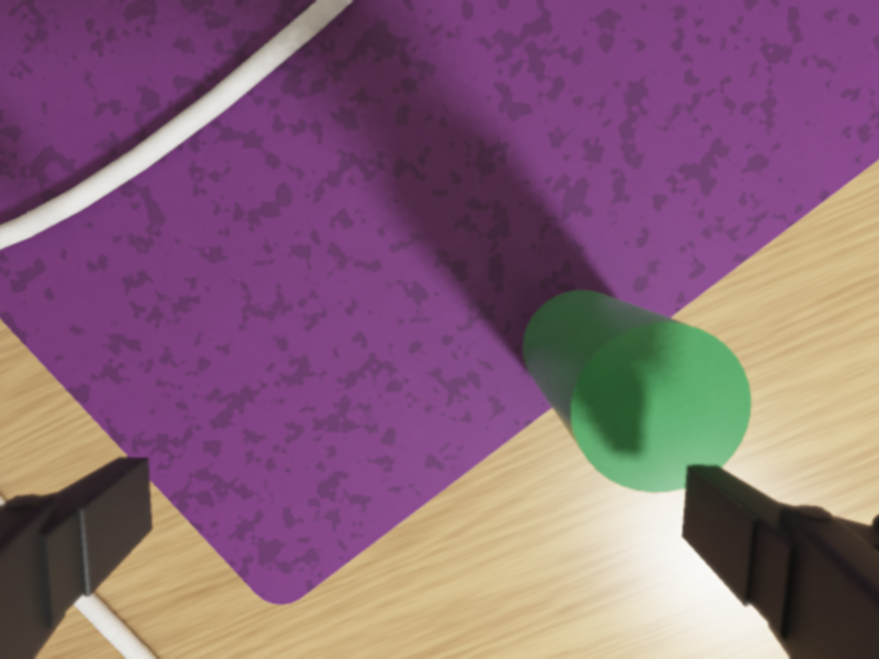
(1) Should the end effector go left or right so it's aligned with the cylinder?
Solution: Right.
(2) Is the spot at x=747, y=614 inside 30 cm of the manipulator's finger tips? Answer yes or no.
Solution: Yes.
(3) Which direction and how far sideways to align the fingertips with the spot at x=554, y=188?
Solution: 4.4 cm to the right.
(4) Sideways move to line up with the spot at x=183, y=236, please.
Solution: 7.9 cm to the left.
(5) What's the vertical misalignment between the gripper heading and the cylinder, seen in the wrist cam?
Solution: 1.8 cm up.
